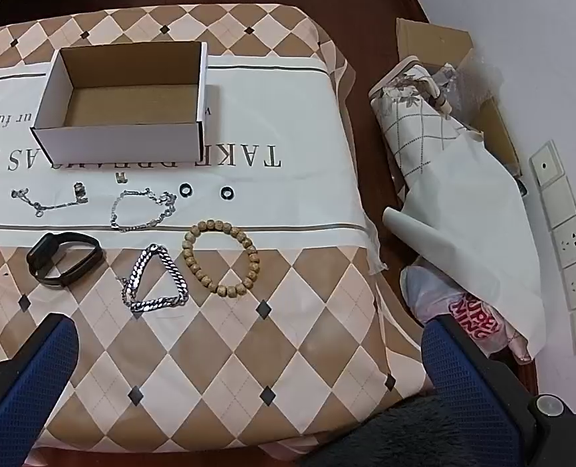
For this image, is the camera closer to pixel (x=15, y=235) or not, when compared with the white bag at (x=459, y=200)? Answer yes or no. yes
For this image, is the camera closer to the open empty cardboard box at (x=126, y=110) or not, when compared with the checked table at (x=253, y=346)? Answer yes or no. no
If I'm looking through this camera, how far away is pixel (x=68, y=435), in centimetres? around 31 cm
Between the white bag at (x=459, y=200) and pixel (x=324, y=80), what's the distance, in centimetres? around 42 cm
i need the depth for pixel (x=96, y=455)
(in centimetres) around 67 cm
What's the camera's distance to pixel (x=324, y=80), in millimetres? around 516 mm
